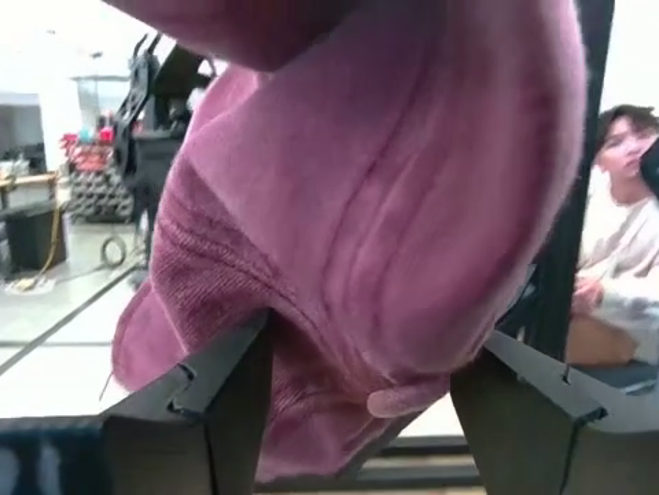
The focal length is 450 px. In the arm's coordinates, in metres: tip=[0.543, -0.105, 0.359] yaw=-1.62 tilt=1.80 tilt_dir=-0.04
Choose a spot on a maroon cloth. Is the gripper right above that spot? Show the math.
Maroon cloth: pixel (375, 206)
Going straight down, the gripper lands at: (358, 417)
Error right in the picture ≈ -0.001 m
Error up in the picture ≈ -0.021 m, after correcting for the viewing angle (in raw pixels, the point is above the landing spot)
Picture right, in the arm's axes = (cos(yaw), sin(yaw)) = (cos(-1.62), sin(-1.62)) = (-0.049, -0.999)
Picture up, in the arm's axes = (-sin(yaw), cos(yaw)) = (0.999, -0.049)
Move = error right × picture right + error up × picture up = -0.001 × (-0.049, -0.999) + (-0.021) × (0.999, -0.049) = (-0.021, 0.002) m
New position = tip + move = (0.543, -0.105) + (-0.021, 0.002) = (0.522, -0.103) m
Distance to move = √((-0.021)² + 0.002²) = 0.021 m
Lined up (within 0.02 m)? 0.021 ≥ 0.02, so no
